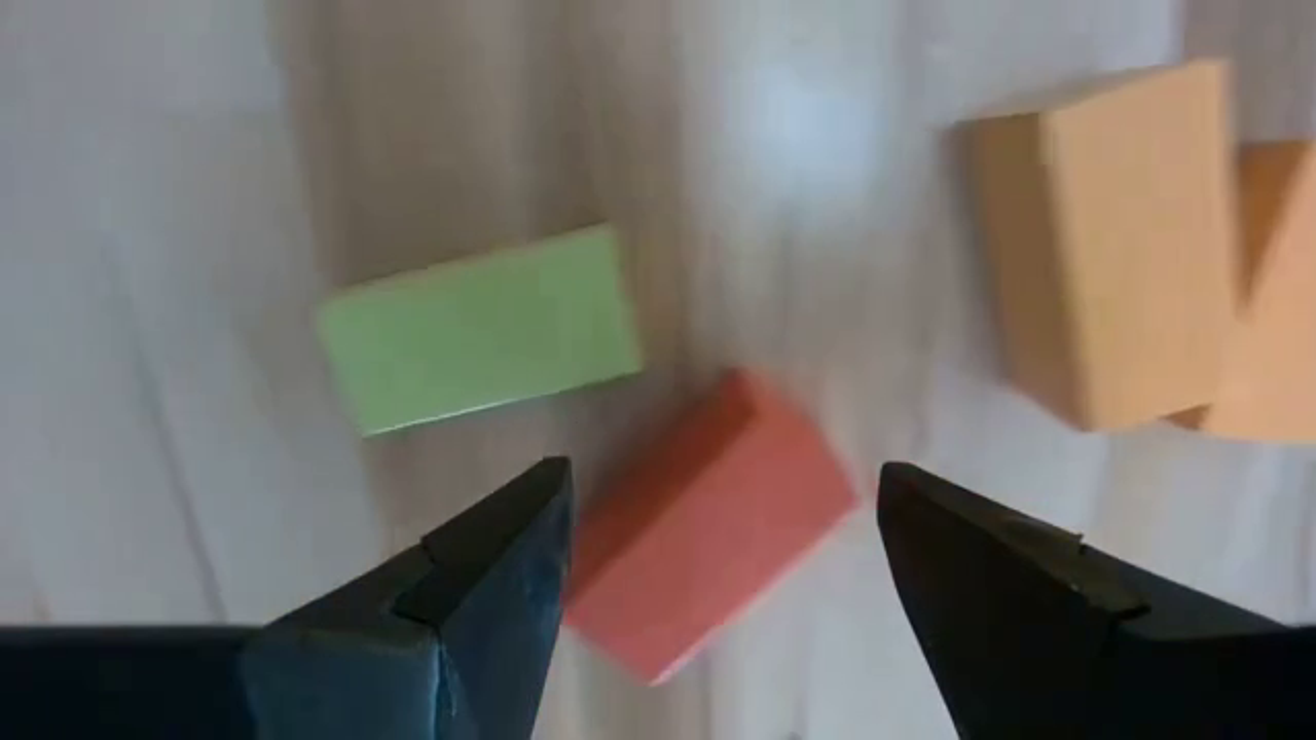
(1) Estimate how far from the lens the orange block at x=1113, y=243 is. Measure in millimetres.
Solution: The orange block at x=1113, y=243 sits about 113 millimetres away.
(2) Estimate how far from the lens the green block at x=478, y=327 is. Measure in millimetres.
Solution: The green block at x=478, y=327 sits about 131 millimetres away.
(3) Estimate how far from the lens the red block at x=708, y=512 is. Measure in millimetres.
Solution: The red block at x=708, y=512 sits about 128 millimetres away.
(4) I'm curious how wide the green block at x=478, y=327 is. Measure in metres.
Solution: 0.030 metres
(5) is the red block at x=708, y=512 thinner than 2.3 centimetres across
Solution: no
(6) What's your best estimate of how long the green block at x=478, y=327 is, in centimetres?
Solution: Looks like 6.1 centimetres.
